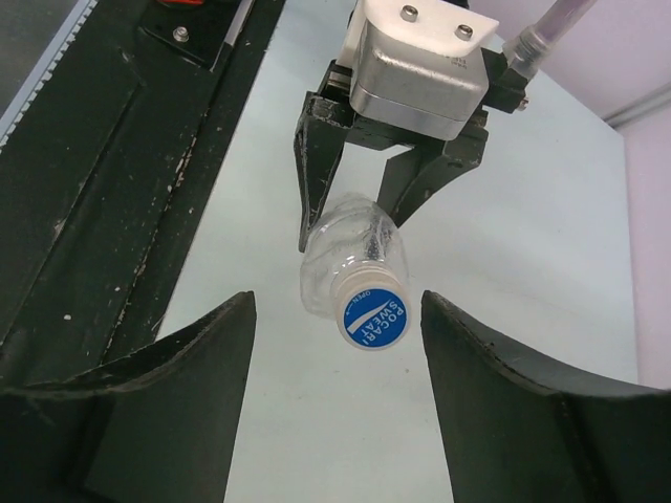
Please say distance from gripper finger tip until the labelled bottle seen at x=354, y=280. Use centimeters. Digits only. -> 1.5
If I wanted my jaws lined up with the white cap seen at x=371, y=306, how far would I slide sideways (centimeters)? -> 1.3 to the right
What's the range from the camera to the white cap seen at x=371, y=306 (centimeters)? Digits only. -> 15.5
